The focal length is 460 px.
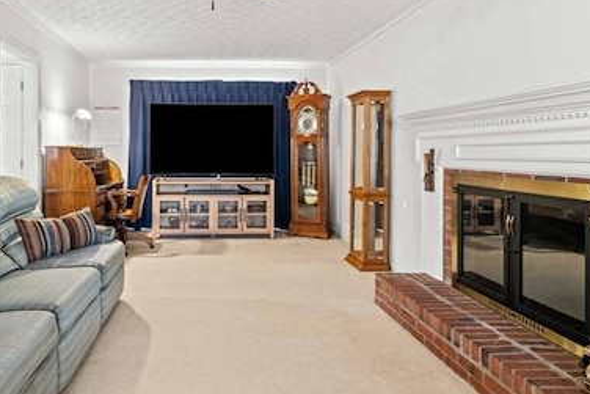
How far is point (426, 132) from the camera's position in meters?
3.86

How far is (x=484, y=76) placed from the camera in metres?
3.10

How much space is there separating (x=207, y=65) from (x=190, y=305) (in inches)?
151

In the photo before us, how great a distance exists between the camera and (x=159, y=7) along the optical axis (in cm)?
367

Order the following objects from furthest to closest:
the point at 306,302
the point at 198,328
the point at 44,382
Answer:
1. the point at 306,302
2. the point at 198,328
3. the point at 44,382

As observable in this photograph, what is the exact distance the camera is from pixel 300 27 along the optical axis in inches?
178

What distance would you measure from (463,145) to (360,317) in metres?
1.41

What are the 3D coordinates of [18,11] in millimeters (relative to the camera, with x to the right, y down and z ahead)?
(-2393, -1599, 3520)

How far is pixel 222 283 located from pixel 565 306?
8.34ft

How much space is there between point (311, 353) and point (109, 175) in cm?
391

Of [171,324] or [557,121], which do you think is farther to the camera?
[171,324]

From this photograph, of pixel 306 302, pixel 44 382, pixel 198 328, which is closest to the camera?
pixel 44 382

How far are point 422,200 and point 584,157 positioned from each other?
1702 millimetres

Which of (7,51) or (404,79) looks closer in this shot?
(7,51)

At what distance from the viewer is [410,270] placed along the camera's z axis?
442 centimetres

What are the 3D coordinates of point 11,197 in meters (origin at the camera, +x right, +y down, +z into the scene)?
(-2.00, 0.01, 2.98)

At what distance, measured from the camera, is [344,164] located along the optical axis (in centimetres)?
634

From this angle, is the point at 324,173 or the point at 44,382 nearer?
the point at 44,382

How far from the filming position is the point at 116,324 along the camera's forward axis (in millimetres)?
3110

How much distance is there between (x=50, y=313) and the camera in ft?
6.90

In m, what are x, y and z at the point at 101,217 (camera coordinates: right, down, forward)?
(-2.08, 0.22, 4.70)

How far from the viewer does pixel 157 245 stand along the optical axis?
18.3ft

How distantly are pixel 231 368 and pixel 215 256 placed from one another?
2.62 metres
